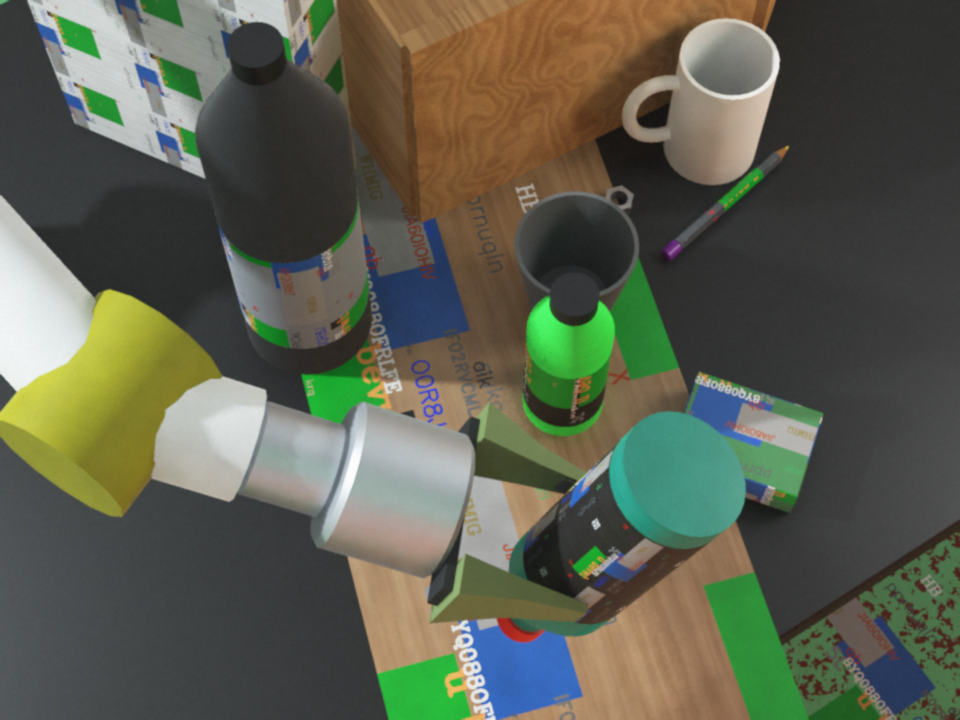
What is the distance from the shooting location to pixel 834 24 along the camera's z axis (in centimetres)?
124.6

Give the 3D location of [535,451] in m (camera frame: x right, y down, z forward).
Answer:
(0.029, 0.048, 0.847)

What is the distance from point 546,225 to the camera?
43.39 inches

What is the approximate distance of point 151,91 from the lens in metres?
1.103

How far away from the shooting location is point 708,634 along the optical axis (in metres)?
1.031

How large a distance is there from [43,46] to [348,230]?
39.2 cm

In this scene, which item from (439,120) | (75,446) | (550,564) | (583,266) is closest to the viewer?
(75,446)

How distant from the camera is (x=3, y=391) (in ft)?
3.627

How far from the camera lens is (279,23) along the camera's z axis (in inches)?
37.65

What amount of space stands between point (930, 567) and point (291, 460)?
1408mm

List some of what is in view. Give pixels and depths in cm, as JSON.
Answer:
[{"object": "pencil", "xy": [722, 205], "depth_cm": 116.2}, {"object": "bottle", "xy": [286, 205], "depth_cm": 91.5}]

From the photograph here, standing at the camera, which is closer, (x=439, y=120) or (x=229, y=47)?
(x=229, y=47)

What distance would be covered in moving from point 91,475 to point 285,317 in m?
0.310

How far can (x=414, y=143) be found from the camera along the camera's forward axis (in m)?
1.078

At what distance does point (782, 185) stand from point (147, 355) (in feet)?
1.903

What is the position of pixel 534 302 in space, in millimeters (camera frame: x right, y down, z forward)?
(37, -39, 1093)

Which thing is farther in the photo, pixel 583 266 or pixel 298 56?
pixel 583 266

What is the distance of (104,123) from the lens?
1.179 metres
